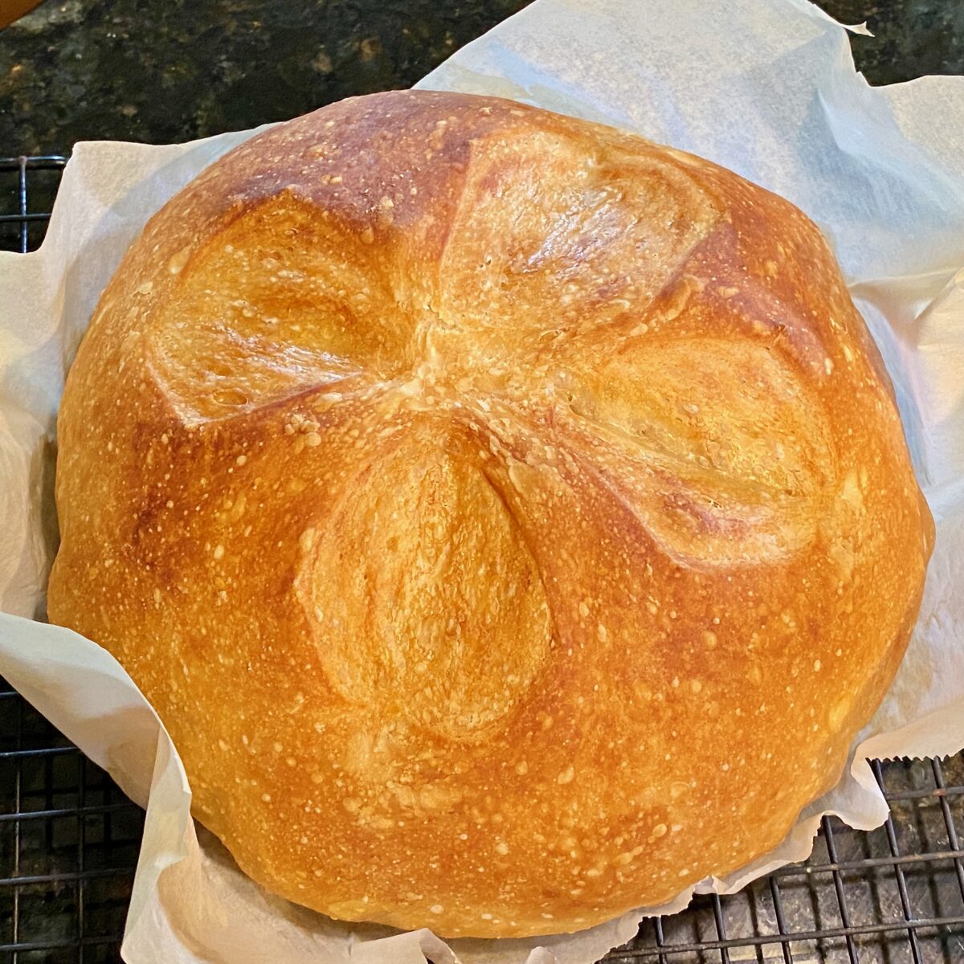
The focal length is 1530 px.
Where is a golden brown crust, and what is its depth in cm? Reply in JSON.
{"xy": [488, 511], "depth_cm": 39.1}
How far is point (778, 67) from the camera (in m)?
0.467
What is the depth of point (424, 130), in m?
0.414
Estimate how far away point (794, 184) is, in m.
0.473
